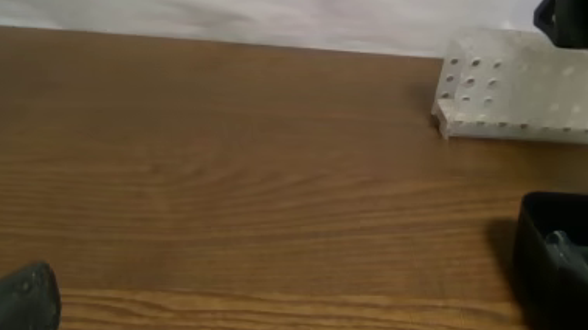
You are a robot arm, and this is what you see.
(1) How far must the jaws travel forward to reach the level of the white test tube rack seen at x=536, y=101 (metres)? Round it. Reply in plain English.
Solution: The white test tube rack is 0.36 m ahead.
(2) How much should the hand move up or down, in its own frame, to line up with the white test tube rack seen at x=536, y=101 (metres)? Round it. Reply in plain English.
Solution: Shift 0.13 m down.
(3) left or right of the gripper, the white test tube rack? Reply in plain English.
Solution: I'm going with right.
